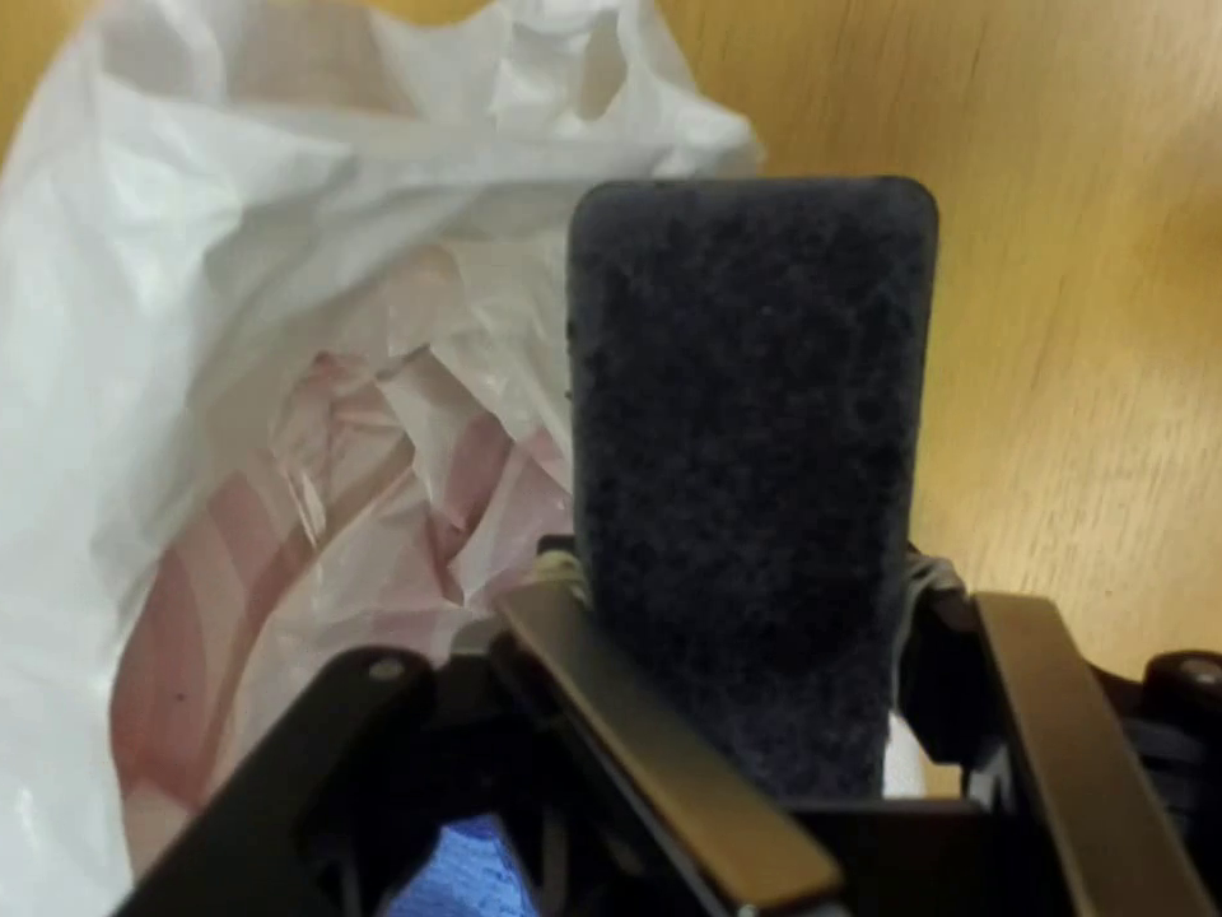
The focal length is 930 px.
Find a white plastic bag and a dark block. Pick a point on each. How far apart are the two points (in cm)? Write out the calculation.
White plastic bag: pixel (43, 355), depth ≈ 17.0 cm
Dark block: pixel (756, 383), depth ≈ 13.1 cm
Offset in the image plane ≈ 12.1 cm
Depth offset = 17.0 - 13.1 = 3.9 cm
Total distance = sqrt(offset in the image plane^2 + depth offset^2) = sqrt(12.1^2 + 3.9^2) = 12.7 cm
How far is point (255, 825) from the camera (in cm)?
8.5
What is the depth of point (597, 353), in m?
0.132
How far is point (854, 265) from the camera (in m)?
0.125
